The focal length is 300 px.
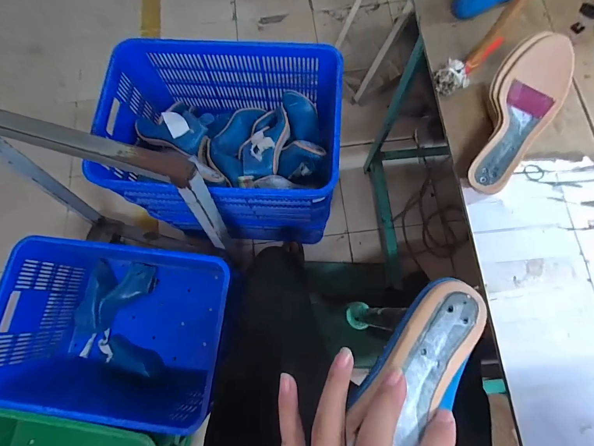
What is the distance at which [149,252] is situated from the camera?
841 millimetres

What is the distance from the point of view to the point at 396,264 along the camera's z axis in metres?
1.132

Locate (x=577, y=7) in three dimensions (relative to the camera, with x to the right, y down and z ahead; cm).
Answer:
(56.1, -43.0, 60.6)

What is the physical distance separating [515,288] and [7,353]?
126.8cm

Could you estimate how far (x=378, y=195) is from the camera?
116.8cm

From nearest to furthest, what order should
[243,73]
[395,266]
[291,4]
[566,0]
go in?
[566,0]
[243,73]
[395,266]
[291,4]

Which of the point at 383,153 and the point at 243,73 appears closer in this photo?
the point at 243,73

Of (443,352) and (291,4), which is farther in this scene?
(291,4)

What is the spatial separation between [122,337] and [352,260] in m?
0.910

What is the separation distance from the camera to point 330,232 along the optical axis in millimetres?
1297

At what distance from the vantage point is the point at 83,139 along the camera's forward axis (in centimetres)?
54.8

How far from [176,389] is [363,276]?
31.33 inches

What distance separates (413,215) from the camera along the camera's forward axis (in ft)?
4.230

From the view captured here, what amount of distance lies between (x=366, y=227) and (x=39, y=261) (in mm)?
1145

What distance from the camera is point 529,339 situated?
0.446 m

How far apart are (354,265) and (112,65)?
1059 millimetres

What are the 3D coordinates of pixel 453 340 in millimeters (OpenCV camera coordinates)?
(126, 94, 244)

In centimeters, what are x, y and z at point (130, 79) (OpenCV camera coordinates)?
(-47.8, -41.2, 86.9)

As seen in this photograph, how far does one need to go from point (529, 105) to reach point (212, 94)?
34.87 inches

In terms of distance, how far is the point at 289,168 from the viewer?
0.943 metres

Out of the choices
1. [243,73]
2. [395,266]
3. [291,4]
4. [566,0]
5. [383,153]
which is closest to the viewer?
[566,0]

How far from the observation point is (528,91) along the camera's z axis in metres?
0.485

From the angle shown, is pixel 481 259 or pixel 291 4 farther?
pixel 291 4
